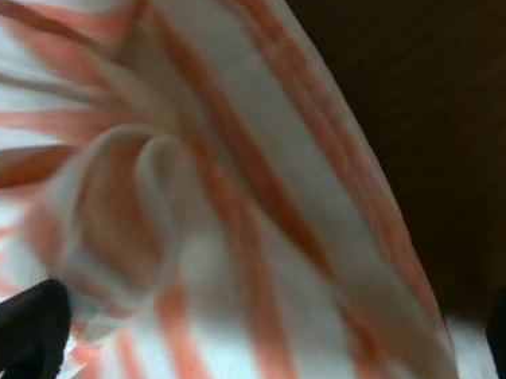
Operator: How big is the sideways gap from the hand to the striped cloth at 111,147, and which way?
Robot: Left 43 mm
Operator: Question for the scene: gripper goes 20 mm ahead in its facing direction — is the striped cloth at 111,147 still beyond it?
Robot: Yes
